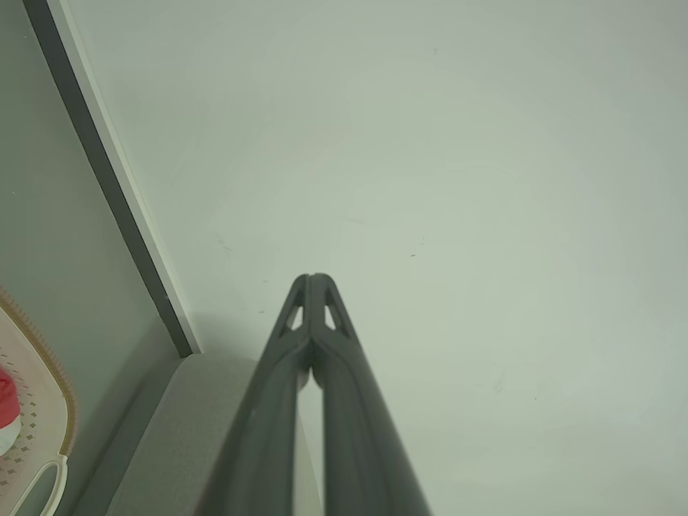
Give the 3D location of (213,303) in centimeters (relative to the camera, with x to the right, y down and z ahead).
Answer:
(-28.5, 10.0, 73.6)

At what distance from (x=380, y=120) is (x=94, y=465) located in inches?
30.82

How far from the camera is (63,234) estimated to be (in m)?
0.547

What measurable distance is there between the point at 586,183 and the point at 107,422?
91.2 cm

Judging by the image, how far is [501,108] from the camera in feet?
1.622

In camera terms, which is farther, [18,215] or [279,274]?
[279,274]

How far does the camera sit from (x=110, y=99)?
0.524m

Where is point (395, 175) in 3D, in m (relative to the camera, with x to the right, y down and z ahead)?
(0.082, -0.130, 0.568)

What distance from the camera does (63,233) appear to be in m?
0.547

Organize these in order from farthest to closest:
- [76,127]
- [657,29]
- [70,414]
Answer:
[76,127], [657,29], [70,414]

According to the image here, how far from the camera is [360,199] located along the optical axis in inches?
24.56

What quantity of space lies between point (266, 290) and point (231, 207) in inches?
7.64

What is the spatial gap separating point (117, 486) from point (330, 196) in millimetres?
627

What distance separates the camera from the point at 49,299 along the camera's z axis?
0.511 metres

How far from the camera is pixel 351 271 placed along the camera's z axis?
0.682 m

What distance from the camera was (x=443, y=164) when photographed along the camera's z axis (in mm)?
546

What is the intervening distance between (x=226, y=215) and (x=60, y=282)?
30.7cm

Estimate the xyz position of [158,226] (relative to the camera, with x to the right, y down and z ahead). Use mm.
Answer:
(-356, -62, 638)

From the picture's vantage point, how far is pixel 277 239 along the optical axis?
0.665 meters

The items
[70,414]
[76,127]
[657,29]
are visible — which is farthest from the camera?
[76,127]

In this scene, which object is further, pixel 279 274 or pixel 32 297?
pixel 279 274

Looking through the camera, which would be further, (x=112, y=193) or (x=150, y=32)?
(x=112, y=193)

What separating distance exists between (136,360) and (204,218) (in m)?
0.357
